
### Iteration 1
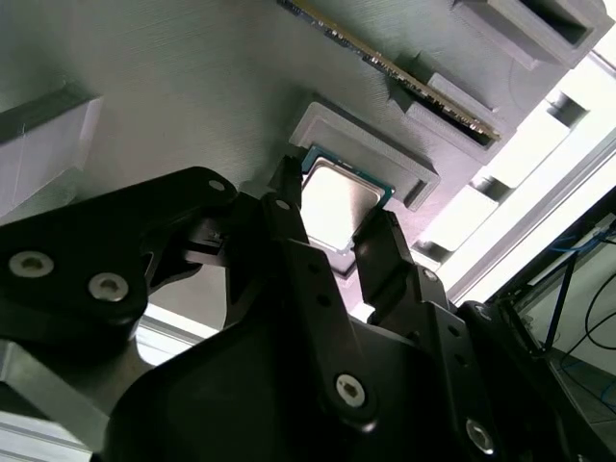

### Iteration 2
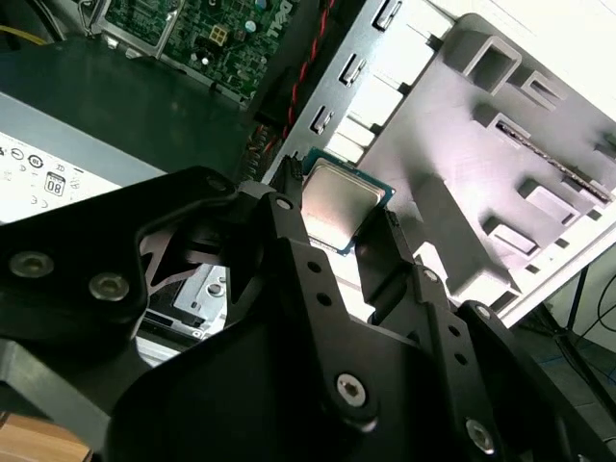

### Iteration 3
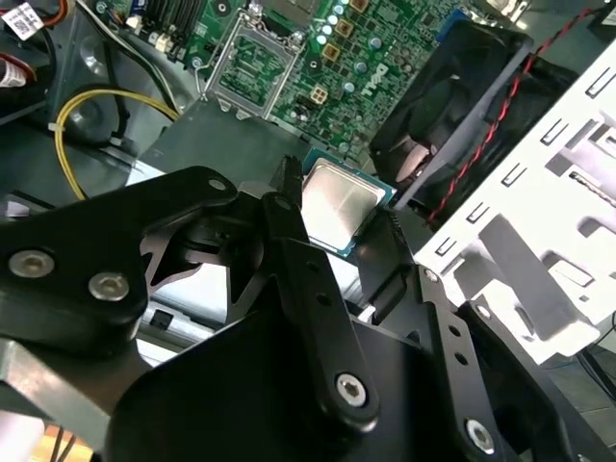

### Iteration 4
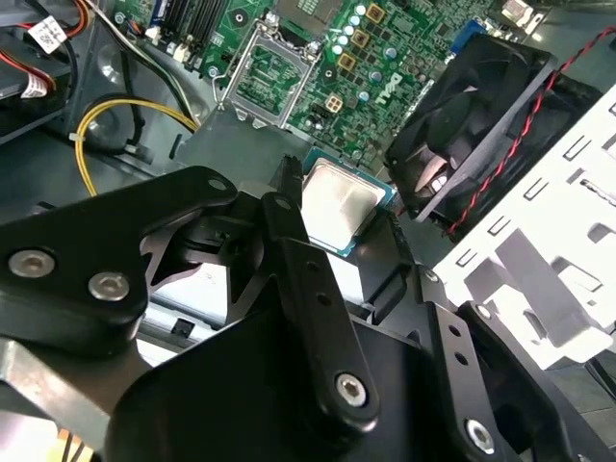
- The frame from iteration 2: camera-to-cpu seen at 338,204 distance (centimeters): 15

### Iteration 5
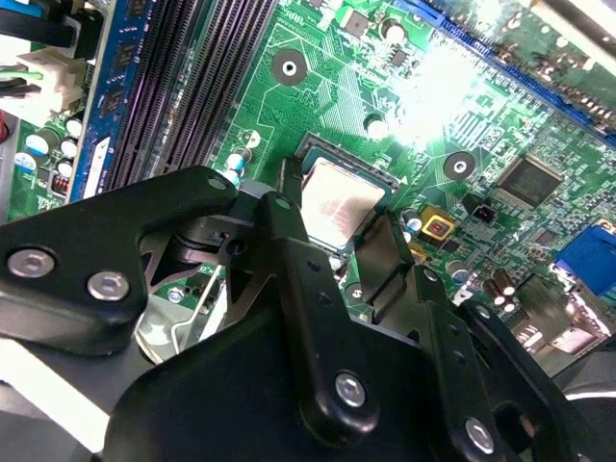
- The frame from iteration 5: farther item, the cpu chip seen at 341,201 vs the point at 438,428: cpu chip seen at 341,201

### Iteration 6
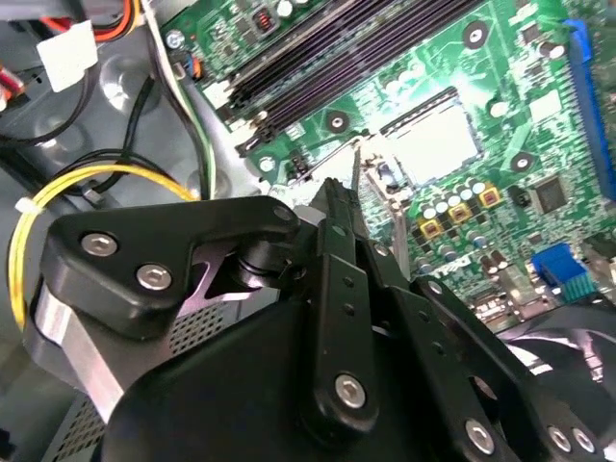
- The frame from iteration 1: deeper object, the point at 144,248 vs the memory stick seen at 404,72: memory stick seen at 404,72
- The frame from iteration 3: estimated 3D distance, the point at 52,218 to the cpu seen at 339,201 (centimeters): 10
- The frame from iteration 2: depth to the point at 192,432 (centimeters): 5
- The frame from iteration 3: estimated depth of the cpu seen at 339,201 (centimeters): 15
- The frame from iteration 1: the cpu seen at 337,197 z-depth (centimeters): 15
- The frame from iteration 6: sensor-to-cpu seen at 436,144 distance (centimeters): 20
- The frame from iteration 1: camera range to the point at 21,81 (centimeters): 14
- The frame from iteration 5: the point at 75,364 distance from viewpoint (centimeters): 6
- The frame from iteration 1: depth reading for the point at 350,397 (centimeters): 6
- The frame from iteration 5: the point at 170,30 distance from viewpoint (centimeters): 12
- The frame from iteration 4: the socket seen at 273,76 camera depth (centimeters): 29
